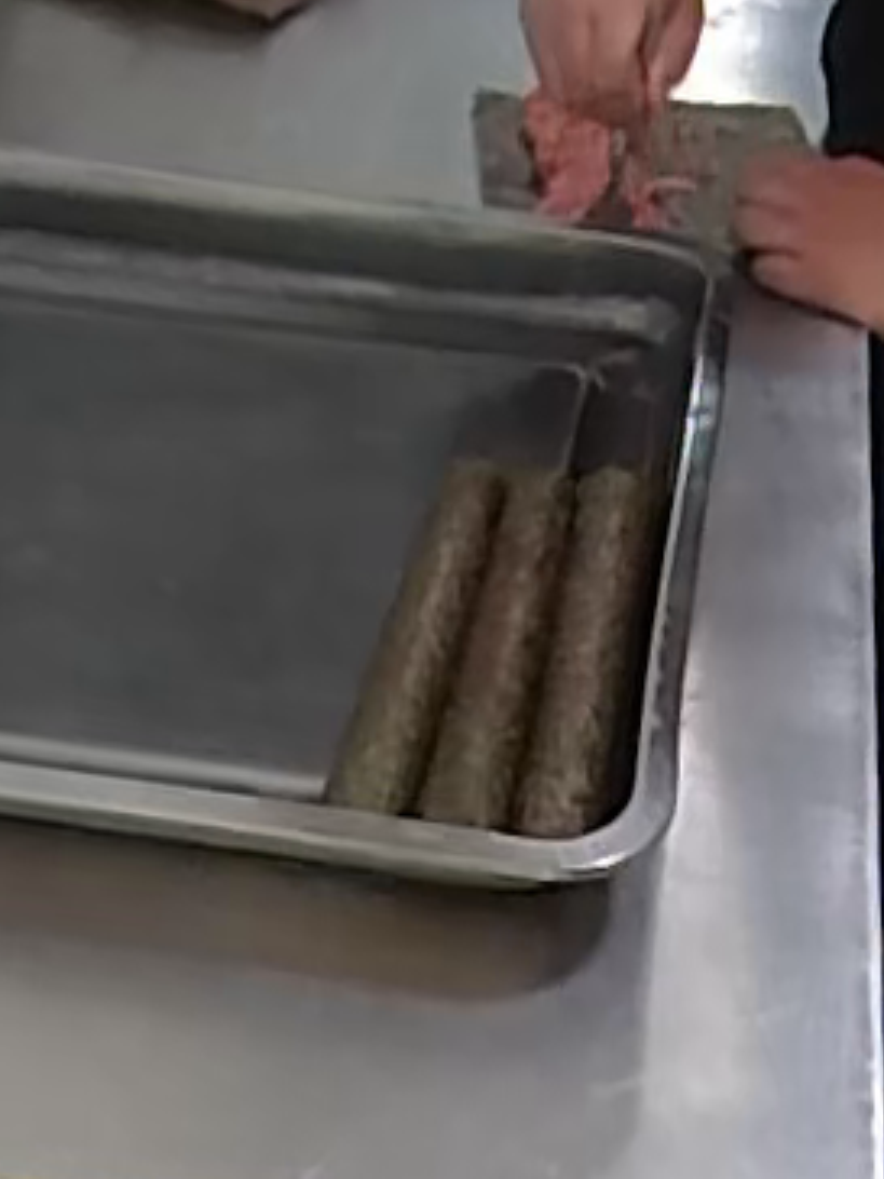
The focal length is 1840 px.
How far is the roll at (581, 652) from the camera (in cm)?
64.4
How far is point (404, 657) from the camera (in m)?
0.649
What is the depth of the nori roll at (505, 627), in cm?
64.8
